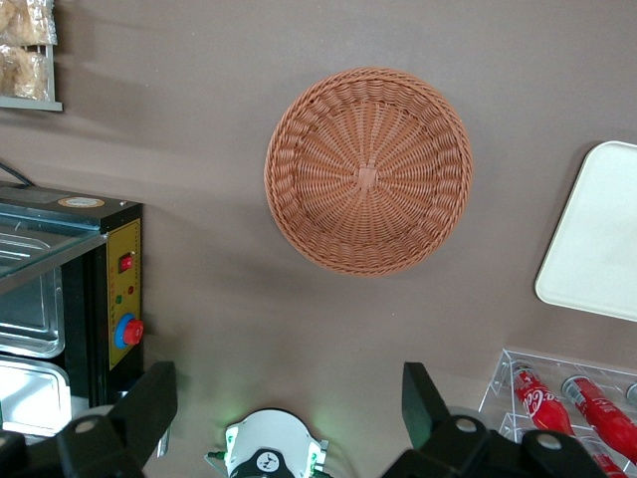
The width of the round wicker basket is 11.4 in.
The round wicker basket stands 2.2 in high.
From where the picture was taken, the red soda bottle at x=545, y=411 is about 22.5 in away.
